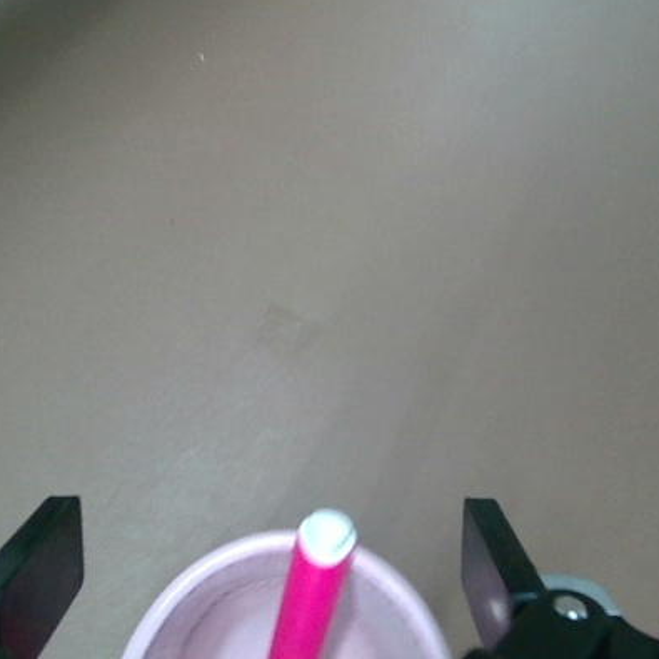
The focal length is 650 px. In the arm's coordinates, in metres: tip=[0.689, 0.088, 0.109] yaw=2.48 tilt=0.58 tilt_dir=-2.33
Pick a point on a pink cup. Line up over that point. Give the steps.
Pink cup: at (204, 608)
Spot straight below the gripper: (275, 521)
Offset right in the image ≈ -0.022 m
Offset up in the image ≈ -0.022 m
Image right, in the arm's axes = (cos(yaw), sin(yaw)) = (cos(2.48), sin(2.48)) = (-0.789, 0.614)
Image up, in the arm's axes = (-sin(yaw), cos(yaw)) = (-0.614, -0.789)
Move = offset right × image right + offset up × image up = -0.022 × (-0.789, 0.614) + (-0.022) × (-0.614, -0.789) = (0.031, 0.004) m
Goal = tip + move = (0.689, 0.088) + (0.031, 0.004) = (0.720, 0.092) m
Distance to move = √(0.031² + 0.004²) = 0.031 m
Lined up already (within 0.02 m)? 0.031 ≥ 0.02, so no
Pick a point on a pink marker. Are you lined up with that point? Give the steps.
Pink marker: at (314, 599)
Spot straight below the gripper: (275, 521)
Offset right in the image ≈ 0.011 m
Offset up in the image ≈ -0.021 m
Image right, in the arm's axes = (cos(yaw), sin(yaw)) = (cos(2.48), sin(2.48)) = (-0.789, 0.614)
Image up, in the arm's axes = (-sin(yaw), cos(yaw)) = (-0.614, -0.789)
Move = offset right × image right + offset up × image up = 0.011 × (-0.789, 0.614) + (-0.021) × (-0.614, -0.789) = (0.004, 0.023) m
Goal = tip + move = (0.689, 0.088) + (0.004, 0.023) = (0.693, 0.111) m
Distance to move = √(0.004² + 0.023²) = 0.023 m
Lined up (within 0.02 m)? 0.023 ≥ 0.02, so no
